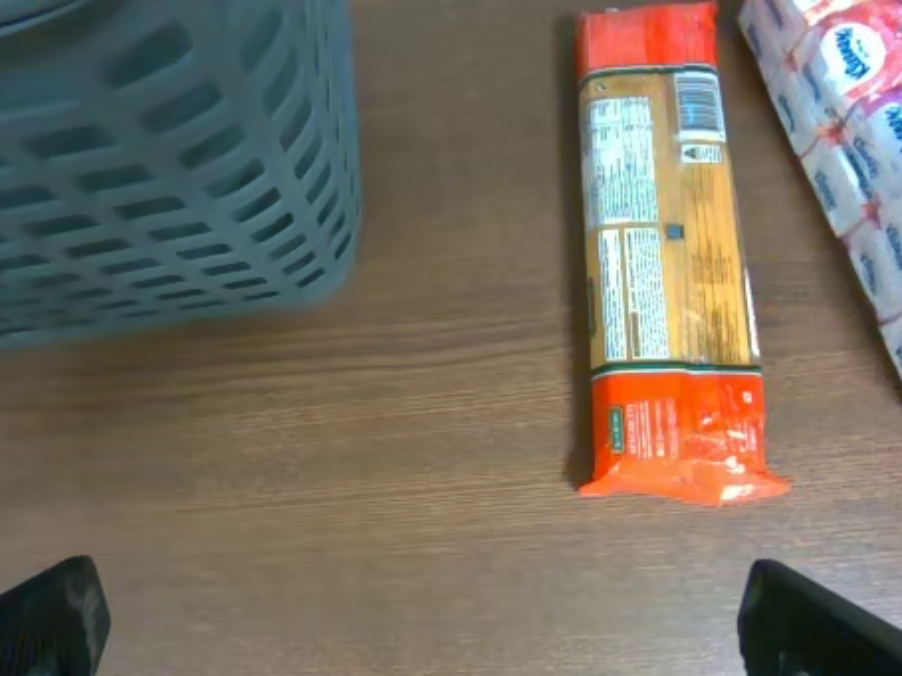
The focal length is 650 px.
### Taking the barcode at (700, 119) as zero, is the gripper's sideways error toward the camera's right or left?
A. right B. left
B

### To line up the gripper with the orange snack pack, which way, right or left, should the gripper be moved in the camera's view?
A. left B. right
B

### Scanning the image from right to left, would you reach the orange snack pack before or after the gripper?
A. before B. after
A

